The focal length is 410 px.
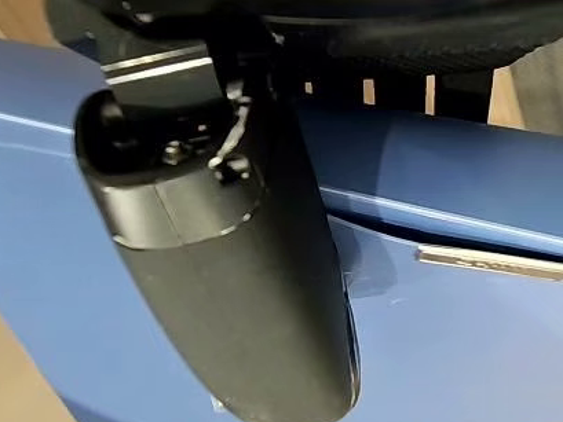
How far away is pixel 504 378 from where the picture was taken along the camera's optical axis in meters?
0.140

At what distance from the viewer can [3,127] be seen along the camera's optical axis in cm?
10.0

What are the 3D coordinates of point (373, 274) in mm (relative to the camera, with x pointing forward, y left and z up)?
(105, -24, -16)

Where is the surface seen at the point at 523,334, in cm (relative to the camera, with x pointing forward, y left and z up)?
(11.8, -7.2, -3.7)

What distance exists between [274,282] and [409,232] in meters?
0.045

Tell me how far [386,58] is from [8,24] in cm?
51.7

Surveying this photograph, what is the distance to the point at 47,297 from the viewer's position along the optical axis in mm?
141

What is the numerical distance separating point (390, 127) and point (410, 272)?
3.9cm

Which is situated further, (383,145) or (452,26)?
(383,145)

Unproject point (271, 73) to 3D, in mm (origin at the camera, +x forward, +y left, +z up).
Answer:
(69, 2, 23)

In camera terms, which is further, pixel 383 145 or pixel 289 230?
pixel 383 145

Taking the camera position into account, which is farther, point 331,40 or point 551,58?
point 551,58

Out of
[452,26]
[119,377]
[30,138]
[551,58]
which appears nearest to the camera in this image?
[452,26]

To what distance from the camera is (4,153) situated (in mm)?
106

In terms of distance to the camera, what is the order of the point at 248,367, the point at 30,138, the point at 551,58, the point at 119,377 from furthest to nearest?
the point at 551,58
the point at 119,377
the point at 30,138
the point at 248,367

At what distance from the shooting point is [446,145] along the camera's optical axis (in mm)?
107

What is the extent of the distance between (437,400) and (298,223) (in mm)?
134

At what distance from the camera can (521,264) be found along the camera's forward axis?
9.7 cm

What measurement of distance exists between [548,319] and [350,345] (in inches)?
2.48

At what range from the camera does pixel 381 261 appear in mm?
102

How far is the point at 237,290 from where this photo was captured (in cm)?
6.7

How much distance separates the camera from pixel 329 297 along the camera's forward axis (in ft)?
0.259

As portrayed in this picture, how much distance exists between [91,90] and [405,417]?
0.168m
